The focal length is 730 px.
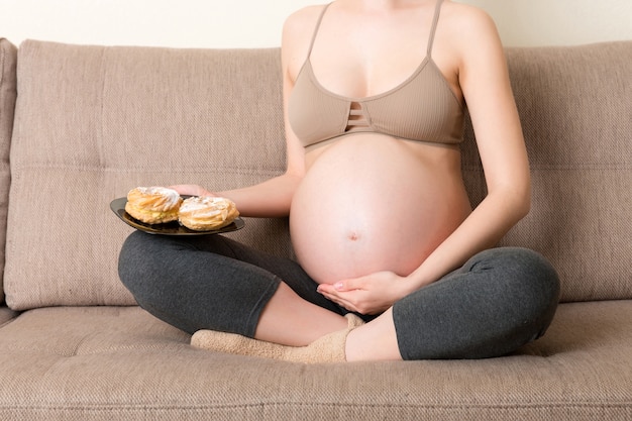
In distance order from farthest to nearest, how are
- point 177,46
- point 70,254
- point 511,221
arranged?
point 177,46
point 70,254
point 511,221

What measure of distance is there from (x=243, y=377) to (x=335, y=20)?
851 millimetres

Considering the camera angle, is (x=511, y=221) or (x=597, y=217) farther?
(x=597, y=217)

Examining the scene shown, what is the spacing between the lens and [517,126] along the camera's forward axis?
1376 millimetres

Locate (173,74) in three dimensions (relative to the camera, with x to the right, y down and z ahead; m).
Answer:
(-0.33, -0.31, 1.68)

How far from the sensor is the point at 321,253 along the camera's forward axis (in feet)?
4.53

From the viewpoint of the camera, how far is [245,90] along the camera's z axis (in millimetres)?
1679

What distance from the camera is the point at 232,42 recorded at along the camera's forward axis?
6.47 ft

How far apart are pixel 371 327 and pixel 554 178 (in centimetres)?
71

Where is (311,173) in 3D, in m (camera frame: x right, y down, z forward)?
(-0.01, -0.07, 1.45)

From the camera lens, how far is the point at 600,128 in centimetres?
165

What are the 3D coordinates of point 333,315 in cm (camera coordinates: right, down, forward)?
(3, 18, 128)

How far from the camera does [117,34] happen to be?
77.0 inches

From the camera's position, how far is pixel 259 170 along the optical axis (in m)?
1.66

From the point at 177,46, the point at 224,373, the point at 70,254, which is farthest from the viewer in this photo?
the point at 177,46

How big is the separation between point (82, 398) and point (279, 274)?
493 millimetres

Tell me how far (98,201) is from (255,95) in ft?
1.40

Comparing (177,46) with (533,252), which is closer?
(533,252)

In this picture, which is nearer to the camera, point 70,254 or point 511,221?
point 511,221

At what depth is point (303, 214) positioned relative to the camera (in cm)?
143

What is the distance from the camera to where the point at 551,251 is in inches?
63.3

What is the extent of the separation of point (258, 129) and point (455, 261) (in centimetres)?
61

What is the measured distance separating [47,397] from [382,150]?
2.39 ft
